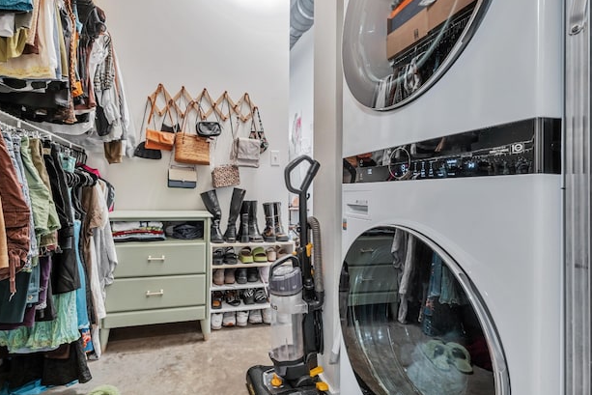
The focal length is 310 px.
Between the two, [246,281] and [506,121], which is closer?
[506,121]

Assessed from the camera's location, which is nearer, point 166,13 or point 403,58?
point 403,58

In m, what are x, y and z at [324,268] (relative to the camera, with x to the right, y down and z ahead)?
(0.12, 0.30, 1.28)

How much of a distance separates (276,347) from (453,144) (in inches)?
44.0

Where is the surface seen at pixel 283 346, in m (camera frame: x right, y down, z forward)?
(-0.05, 0.63, 1.30)

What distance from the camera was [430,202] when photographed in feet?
1.98

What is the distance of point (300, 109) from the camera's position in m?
4.54

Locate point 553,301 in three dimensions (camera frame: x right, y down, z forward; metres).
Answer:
(0.36, 0.15, 0.43)

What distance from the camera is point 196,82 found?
8.35 feet

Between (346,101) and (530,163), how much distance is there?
0.62m

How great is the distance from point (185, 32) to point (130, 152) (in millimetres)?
1094

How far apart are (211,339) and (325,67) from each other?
182cm

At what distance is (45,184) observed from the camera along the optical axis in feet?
3.39

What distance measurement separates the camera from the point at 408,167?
0.68m

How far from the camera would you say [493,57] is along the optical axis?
47 centimetres

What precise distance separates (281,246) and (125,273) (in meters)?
1.11

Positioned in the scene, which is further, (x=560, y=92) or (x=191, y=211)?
(x=191, y=211)

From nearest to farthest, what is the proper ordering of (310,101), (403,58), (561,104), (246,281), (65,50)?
(561,104)
(403,58)
(65,50)
(246,281)
(310,101)

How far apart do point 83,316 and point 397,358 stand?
4.27ft

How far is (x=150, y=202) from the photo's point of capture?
2416 millimetres

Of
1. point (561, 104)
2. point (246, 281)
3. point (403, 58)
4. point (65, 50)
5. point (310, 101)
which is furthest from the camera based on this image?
point (310, 101)

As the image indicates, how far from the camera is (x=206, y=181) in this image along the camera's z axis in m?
2.56

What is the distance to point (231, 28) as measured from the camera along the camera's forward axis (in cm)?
264
